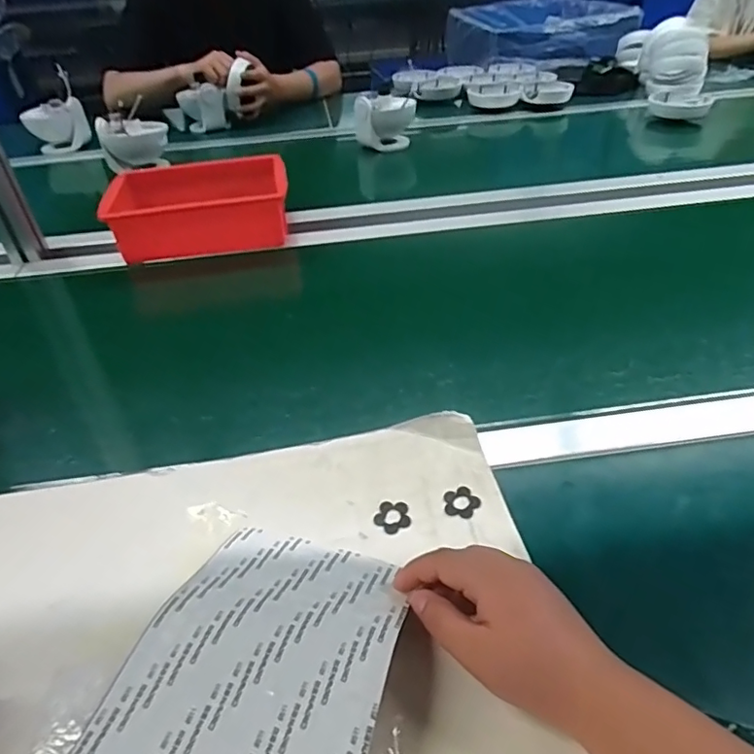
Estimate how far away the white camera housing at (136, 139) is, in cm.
101.0
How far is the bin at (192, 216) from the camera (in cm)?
78.5
